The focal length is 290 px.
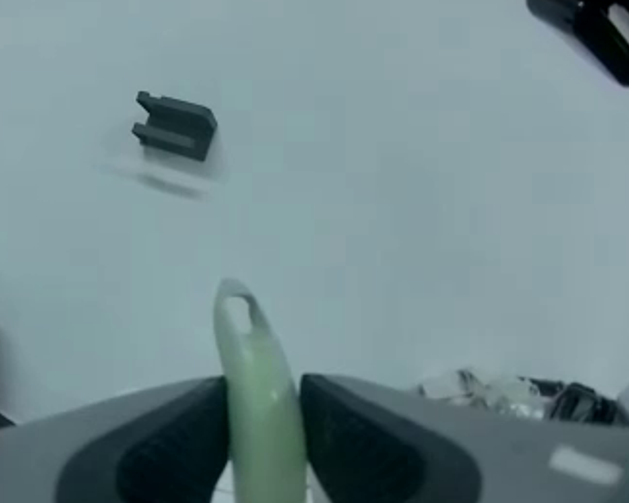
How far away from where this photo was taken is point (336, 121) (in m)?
0.651

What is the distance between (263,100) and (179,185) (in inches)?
11.02

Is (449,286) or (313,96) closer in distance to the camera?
(313,96)

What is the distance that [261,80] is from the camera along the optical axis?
615 millimetres

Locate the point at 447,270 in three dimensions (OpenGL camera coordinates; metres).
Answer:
(0.332, -0.050, -0.722)

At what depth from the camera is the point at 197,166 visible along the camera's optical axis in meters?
0.608

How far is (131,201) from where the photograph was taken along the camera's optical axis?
1.919 feet

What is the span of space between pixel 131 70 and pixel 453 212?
0.881 meters

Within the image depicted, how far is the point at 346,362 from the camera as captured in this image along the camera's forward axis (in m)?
0.695

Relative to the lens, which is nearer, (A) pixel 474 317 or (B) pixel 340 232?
(B) pixel 340 232

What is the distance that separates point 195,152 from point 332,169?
0.316m

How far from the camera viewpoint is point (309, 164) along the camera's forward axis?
648 millimetres

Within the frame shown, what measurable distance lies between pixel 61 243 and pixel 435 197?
939 mm

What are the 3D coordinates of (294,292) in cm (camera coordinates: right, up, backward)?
(-4.5, -9.3, -66.2)

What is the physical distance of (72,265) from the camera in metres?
0.566

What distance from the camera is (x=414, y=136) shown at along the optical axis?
0.685 meters

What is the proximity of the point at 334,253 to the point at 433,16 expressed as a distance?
727mm

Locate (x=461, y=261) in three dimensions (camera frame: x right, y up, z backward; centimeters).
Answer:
(37.2, -2.7, -72.6)

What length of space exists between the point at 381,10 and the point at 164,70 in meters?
0.596

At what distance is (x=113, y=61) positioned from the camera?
543 mm

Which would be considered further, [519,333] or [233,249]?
[519,333]
